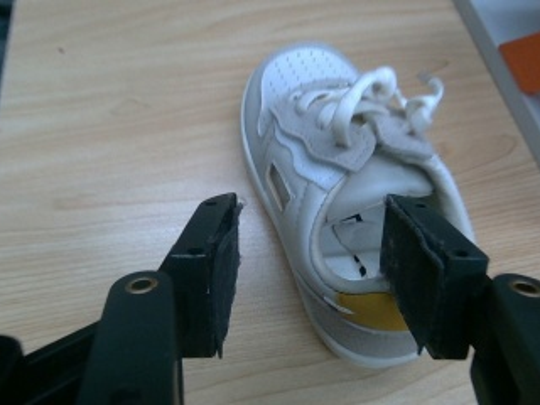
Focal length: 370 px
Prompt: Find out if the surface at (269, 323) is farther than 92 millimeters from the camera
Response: yes

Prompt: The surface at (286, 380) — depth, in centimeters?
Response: About 15.7 centimeters from the camera.

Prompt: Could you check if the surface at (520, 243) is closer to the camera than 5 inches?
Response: no

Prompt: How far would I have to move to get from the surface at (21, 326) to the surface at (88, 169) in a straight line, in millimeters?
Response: ~83 millimeters

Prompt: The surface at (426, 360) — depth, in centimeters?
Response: Looks like 16.0 centimeters.

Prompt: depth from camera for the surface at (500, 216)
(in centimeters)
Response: 18.8 centimeters from the camera.

